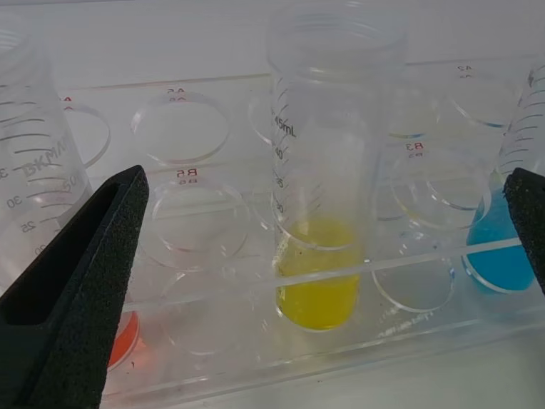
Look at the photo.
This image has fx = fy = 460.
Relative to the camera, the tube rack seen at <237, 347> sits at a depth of 7.1 inches.
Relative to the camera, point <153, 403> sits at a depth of 6.6 inches.
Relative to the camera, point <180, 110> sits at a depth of 10.1 inches.
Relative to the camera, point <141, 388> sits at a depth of 6.7 inches.
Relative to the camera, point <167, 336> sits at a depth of 7.1 inches.
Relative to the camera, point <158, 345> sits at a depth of 7.0 inches.
